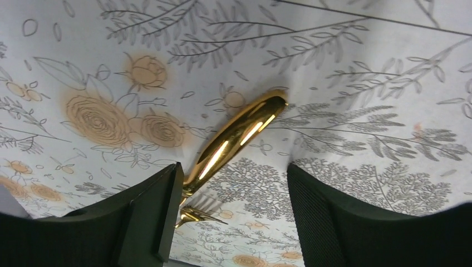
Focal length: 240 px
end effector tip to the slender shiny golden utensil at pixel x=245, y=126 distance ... 3 cm
